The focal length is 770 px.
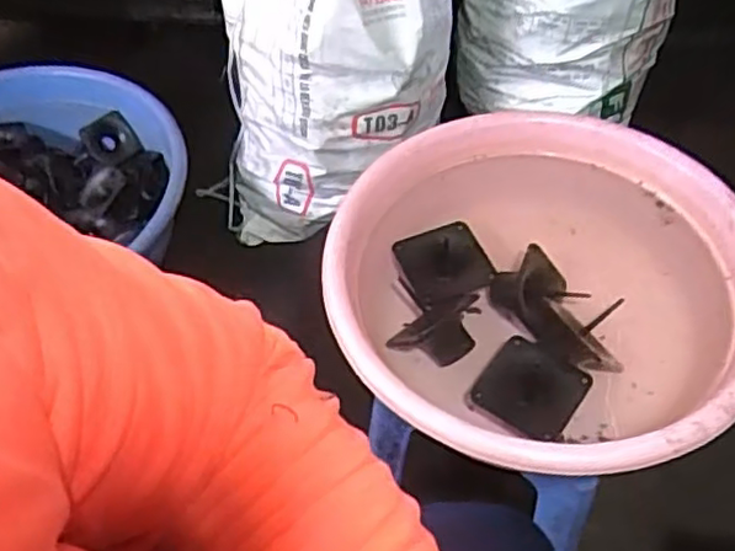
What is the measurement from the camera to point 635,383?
783 mm

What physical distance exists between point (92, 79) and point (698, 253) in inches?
46.87

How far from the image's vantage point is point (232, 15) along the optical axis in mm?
1312

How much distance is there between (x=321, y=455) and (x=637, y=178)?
690 millimetres

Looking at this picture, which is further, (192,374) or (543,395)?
(543,395)

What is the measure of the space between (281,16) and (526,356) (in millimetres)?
785

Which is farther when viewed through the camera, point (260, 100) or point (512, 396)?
point (260, 100)

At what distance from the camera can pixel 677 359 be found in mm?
779

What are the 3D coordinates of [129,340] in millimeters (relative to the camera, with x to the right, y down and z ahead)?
(-75, 20, 245)

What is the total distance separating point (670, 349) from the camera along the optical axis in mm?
789

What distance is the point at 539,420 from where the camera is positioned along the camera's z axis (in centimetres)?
75.9

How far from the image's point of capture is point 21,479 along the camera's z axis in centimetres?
17.8

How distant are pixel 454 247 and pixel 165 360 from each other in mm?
615

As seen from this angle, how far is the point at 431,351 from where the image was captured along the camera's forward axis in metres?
0.797

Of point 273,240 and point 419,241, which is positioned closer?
point 419,241

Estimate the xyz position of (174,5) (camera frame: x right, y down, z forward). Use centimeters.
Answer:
(-46.4, -64.9, 186.3)

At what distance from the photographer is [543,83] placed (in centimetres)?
147.6

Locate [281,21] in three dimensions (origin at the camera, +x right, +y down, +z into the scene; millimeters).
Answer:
(-144, -426, 1300)

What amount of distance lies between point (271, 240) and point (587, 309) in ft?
2.764

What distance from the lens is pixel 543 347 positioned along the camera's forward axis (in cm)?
78.6

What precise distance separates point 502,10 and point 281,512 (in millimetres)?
1328

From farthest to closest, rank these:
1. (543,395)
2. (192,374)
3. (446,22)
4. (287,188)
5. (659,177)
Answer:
(287,188) → (446,22) → (659,177) → (543,395) → (192,374)

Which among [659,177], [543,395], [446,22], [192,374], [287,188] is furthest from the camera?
[287,188]
